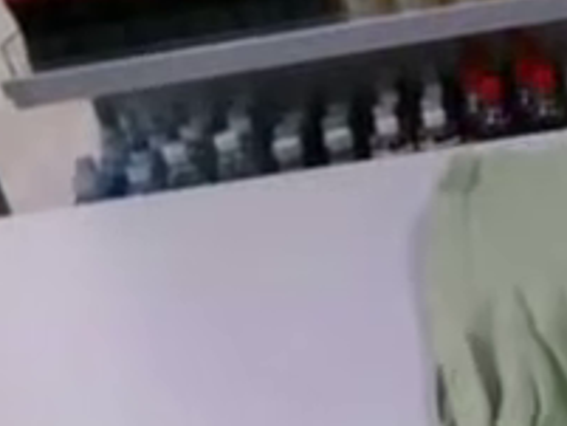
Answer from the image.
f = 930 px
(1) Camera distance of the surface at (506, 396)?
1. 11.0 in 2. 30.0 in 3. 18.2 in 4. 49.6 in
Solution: 1
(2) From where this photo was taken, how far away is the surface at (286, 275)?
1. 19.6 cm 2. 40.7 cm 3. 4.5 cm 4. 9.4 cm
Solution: 2
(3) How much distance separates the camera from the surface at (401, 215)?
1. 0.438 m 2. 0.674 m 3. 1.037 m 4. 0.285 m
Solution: 1
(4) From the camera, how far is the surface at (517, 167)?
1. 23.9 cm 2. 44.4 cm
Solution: 2
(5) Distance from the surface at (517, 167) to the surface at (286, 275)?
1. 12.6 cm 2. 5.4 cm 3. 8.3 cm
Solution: 1
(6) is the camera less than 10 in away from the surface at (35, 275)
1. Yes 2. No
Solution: 2
